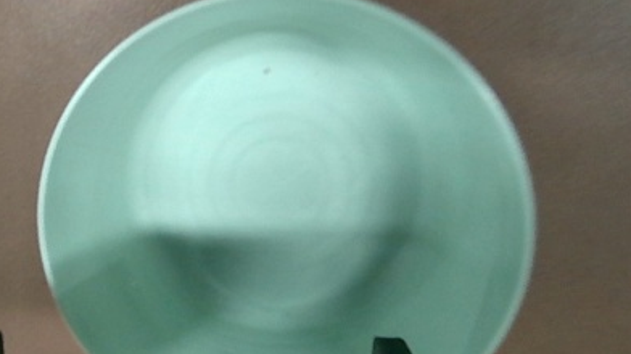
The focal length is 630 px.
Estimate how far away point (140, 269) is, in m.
0.191
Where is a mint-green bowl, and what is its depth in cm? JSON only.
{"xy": [285, 181], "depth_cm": 19.2}
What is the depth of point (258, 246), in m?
0.198
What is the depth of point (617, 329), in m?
0.194
